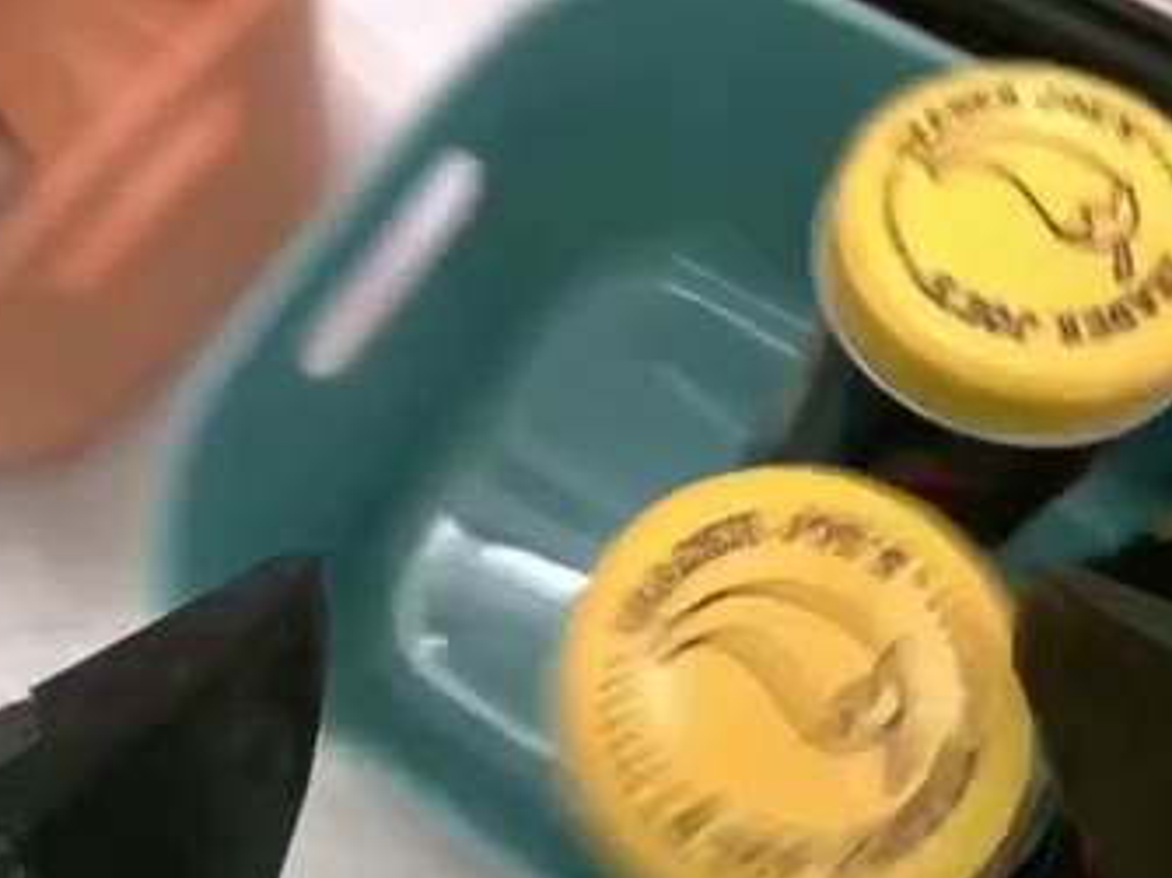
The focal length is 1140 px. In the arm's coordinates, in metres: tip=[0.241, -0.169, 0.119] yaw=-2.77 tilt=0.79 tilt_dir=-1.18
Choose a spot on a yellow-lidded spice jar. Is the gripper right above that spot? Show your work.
Yellow-lidded spice jar: pixel (788, 701)
Going straight down, the gripper lands at: (670, 639)
Error right in the image ≈ 0.012 m
Error up in the image ≈ -0.007 m
Image right, in the arm's axes = (cos(yaw), sin(yaw)) = (cos(-2.77), sin(-2.77)) = (-0.932, -0.363)
Image up, in the arm's axes = (-sin(yaw), cos(yaw)) = (0.363, -0.932)
Move = error right · image right + error up · image up = 0.012 · (-0.932, -0.363) + (-0.007) · (0.363, -0.932) = (-0.014, 0.002) m
New position = tip + move = (0.241, -0.169) + (-0.014, 0.002) = (0.227, -0.167) m
Length of the move = √((-0.014)² + 0.002²) = 0.014 m
Lined up (within 0.02 m)? 0.014 < 0.02, so yes
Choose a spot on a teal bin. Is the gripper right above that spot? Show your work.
Teal bin: pixel (509, 355)
Going straight down, the gripper lands at: (670, 639)
Error right in the image ≈ -0.025 m
Error up in the image ≈ 0.084 m
Image right, in the arm's axes = (cos(yaw), sin(yaw)) = (cos(-2.77), sin(-2.77)) = (-0.932, -0.363)
Image up, in the arm's axes = (-sin(yaw), cos(yaw)) = (0.363, -0.932)
Move = error right · image right + error up · image up = -0.025 · (-0.932, -0.363) + 0.084 · (0.363, -0.932) = (0.054, -0.069) m
New position = tip + move = (0.241, -0.169) + (0.054, -0.069) = (0.295, -0.238) m
Length of the move = √(0.054² + (-0.069)²) = 0.088 m
Lined up (within 0.02 m)? 0.088 ≥ 0.02, so no
